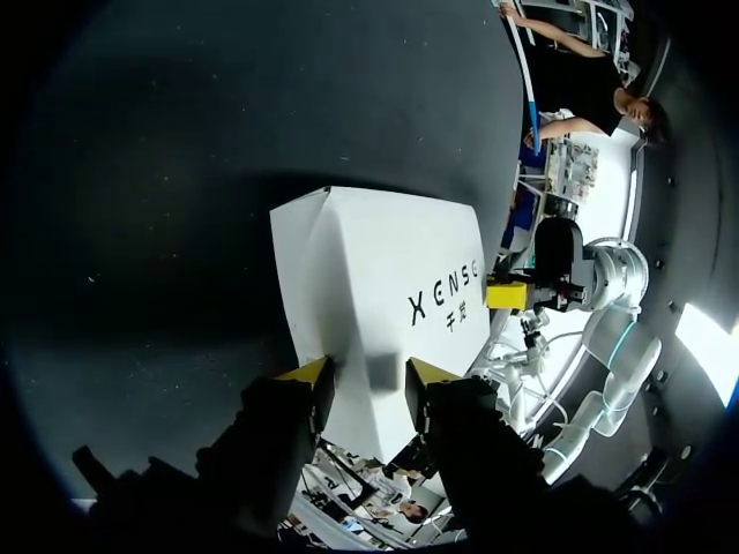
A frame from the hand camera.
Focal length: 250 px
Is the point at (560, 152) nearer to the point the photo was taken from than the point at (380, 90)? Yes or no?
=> No
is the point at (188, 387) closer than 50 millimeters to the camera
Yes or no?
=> No
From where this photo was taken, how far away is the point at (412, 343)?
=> 132 millimeters
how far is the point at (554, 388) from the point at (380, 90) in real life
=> 5567 millimeters
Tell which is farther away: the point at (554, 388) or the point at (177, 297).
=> The point at (554, 388)
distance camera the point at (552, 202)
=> 3217 millimeters
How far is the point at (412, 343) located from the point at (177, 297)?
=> 126 millimeters
